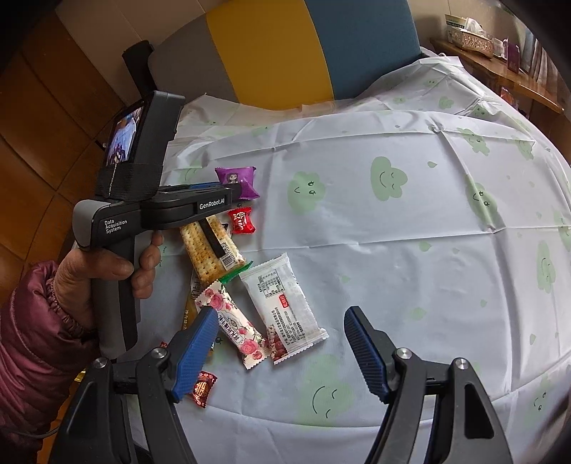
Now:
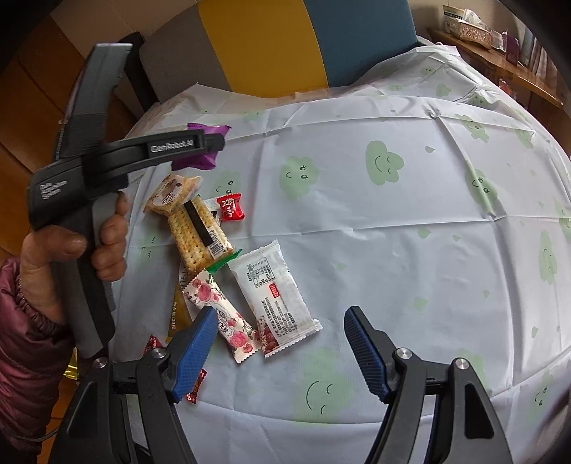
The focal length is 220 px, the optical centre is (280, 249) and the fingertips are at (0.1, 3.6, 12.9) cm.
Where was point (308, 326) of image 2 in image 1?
[315, 335]
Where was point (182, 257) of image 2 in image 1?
[194, 267]
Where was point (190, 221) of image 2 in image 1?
[203, 233]
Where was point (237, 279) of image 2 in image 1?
[248, 290]
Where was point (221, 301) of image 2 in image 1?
[233, 310]
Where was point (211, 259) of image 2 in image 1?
[223, 270]
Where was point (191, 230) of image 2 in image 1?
[203, 242]
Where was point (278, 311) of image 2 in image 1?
[288, 320]
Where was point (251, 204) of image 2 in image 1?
[262, 218]
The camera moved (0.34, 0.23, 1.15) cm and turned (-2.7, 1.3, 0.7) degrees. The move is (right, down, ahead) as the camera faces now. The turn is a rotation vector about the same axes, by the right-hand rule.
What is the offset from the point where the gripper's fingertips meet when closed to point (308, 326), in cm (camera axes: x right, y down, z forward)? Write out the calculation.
In image 1: (315, 335)
Lens distortion: small
Without the rotation = (315, 335) rotated by (2.7, -1.3, -0.7) degrees = (310, 323)
Shift in y = 323 - 326 = -3 px, too small to triangulate
Depth by eye: about 15.7 cm
Right of the camera: about 2.1 cm
Down from the camera: about 5.8 cm
From the fingertips = (right, down, depth) - fingertips = (2.1, 5.8, 15.7) - (0.1, 3.6, 12.9) = (2.0, 2.2, 2.8) cm
Would closing now pinch that exact spot? no
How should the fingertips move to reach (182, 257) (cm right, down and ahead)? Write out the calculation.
In image 1: (194, 267)
Lens distortion: small
Without the rotation = (194, 267) rotated by (2.7, -1.3, -0.7) degrees = (189, 258)
Shift in x = 189 - 182 = 7 px, too small to triangulate
Depth by eye: about 19.8 cm
Right of the camera: about -9.5 cm
Down from the camera: about 0.8 cm
From the fingertips = (right, down, depth) - fingertips = (-9.5, 0.8, 19.8) - (0.1, 3.6, 12.9) = (-9.6, -2.8, 6.9) cm
Would closing now pinch that exact spot? no
